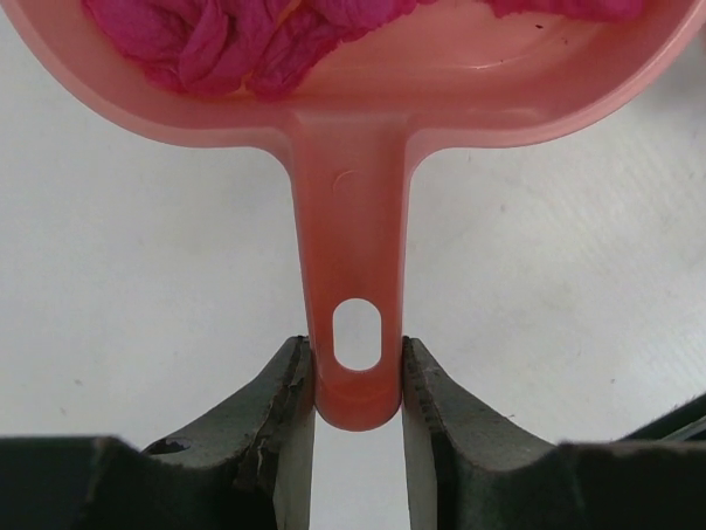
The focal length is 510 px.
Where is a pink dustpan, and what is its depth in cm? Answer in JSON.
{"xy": [461, 78], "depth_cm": 12.1}
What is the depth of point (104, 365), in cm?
37.2
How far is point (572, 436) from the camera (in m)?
0.336
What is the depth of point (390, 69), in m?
0.122
